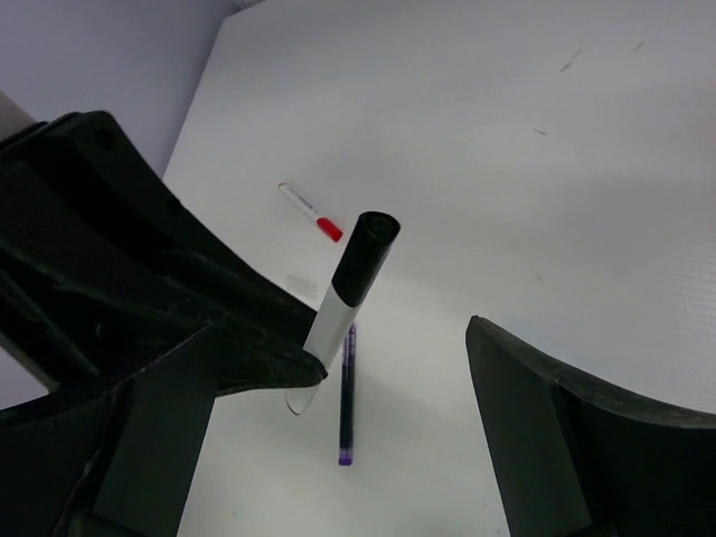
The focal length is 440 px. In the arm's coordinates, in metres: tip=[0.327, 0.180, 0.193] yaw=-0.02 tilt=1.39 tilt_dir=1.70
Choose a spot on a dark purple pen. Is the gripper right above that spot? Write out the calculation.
Dark purple pen: pixel (347, 455)
Going straight down, the gripper lands at: (344, 329)
Error right in the image: about -0.145 m
Error up in the image: about -0.025 m
Image right, in the arm's axes = (cos(yaw), sin(yaw)) = (cos(-0.02), sin(-0.02)) = (1.000, -0.020)
Image up, in the arm's axes = (-sin(yaw), cos(yaw)) = (0.020, 1.000)
Move = error right * image right + error up * image up = -0.145 * (1.000, -0.020) + (-0.025) * (0.020, 1.000) = (-0.145, -0.022) m
New position = tip + move = (0.327, 0.180) + (-0.145, -0.022) = (0.182, 0.158) m
Length of the move = sqrt((-0.145)^2 + (-0.022)^2) = 0.147 m
Lined up (within 0.02 m)? 0.147 >= 0.02, so no
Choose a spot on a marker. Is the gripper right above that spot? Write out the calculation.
Marker: pixel (294, 192)
Going straight down, the gripper lands at: (344, 329)
Error right in the image: about -0.208 m
Error up in the image: about 0.242 m
Image right, in the arm's axes = (cos(yaw), sin(yaw)) = (cos(-0.02), sin(-0.02)) = (1.000, -0.020)
Image up, in the arm's axes = (-sin(yaw), cos(yaw)) = (0.020, 1.000)
Move = error right * image right + error up * image up = -0.208 * (1.000, -0.020) + 0.242 * (0.020, 1.000) = (-0.203, 0.246) m
New position = tip + move = (0.327, 0.180) + (-0.203, 0.246) = (0.124, 0.426) m
Length of the move = sqrt((-0.203)^2 + 0.246^2) = 0.319 m
Lined up (within 0.02 m)? 0.319 >= 0.02, so no
